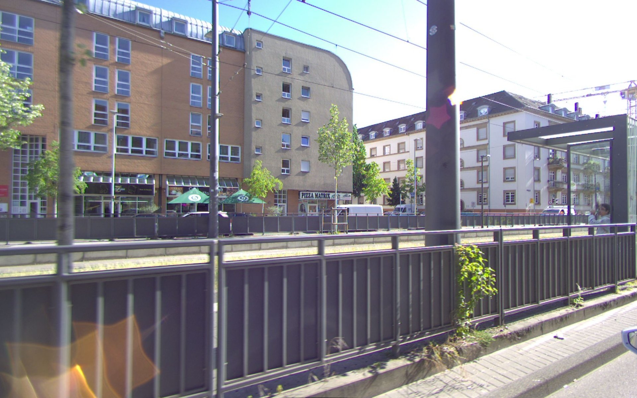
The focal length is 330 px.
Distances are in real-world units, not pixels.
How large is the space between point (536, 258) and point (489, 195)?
50387mm

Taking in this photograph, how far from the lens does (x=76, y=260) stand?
8.52 metres

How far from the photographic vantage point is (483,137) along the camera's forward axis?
49463mm

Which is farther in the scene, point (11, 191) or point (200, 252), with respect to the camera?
point (11, 191)

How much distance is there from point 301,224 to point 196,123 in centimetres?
2357

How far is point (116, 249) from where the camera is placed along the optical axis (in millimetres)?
9191

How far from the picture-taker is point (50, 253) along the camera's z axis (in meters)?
8.47

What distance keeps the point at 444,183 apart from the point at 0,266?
9.84 meters

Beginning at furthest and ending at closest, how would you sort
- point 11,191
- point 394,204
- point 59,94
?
point 394,204 → point 11,191 → point 59,94

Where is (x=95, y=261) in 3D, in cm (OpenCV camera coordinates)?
(-564, 145, 818)

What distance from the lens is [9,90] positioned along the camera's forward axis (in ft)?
30.0

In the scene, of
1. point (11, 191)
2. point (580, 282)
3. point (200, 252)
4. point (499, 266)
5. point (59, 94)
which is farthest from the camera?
point (11, 191)

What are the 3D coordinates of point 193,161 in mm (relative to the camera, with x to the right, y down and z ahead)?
(-12382, -3756, 31747)

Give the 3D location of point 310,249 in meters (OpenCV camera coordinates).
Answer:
(-0.35, 1.51, 10.55)

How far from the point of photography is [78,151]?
27.2 metres

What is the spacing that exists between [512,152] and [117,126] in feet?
159

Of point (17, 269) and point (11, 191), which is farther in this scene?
point (11, 191)

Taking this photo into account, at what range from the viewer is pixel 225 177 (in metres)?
34.1

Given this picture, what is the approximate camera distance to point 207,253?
31.4ft

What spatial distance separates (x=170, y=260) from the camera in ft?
28.5

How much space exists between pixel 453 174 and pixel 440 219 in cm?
48

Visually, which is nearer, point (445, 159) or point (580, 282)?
point (445, 159)

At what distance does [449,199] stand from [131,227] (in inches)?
479
